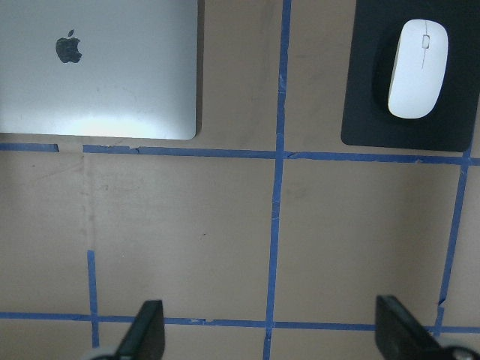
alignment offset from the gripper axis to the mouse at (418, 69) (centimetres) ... right by 19, up by 16
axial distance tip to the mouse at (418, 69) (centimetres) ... 25
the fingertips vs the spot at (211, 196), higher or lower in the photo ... lower
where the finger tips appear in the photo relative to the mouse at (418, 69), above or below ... below
